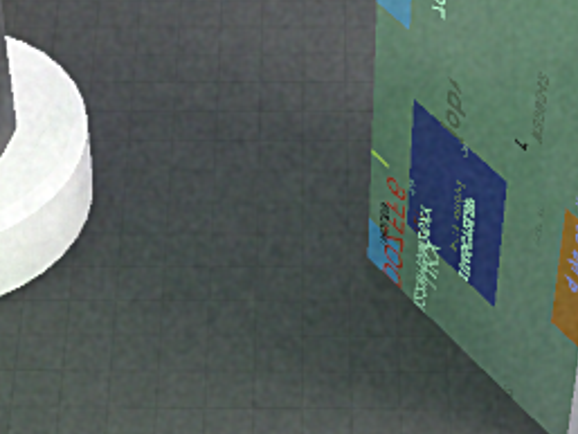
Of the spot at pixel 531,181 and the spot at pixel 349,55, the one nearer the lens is the spot at pixel 531,181.
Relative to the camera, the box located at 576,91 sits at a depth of 22.3 in.
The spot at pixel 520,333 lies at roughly 25.3 in from the camera.
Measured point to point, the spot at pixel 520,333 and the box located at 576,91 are 4.0 in apart.
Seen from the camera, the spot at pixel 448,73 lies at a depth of 24.2 in.
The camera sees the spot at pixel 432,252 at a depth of 26.3 in.
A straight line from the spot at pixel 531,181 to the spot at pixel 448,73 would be 1.5 in long.
